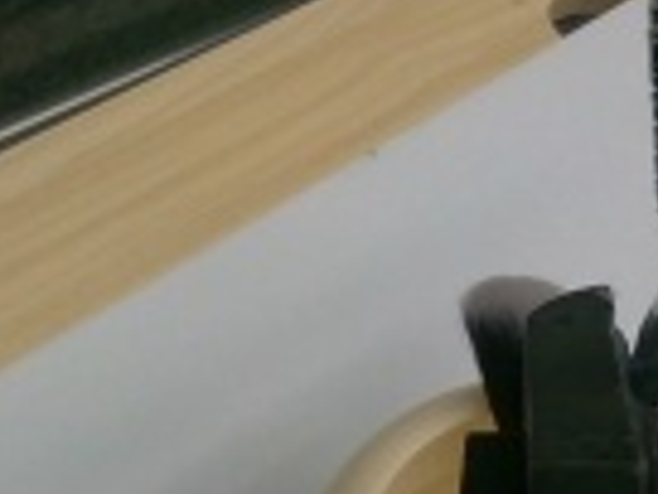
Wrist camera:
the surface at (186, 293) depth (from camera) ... 0.356 metres.
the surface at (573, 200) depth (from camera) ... 0.378 metres.
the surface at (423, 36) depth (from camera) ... 0.463 metres.
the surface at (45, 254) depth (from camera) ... 0.394 metres.
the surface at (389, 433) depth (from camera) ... 0.213 metres.
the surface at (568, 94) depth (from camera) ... 0.411 metres.
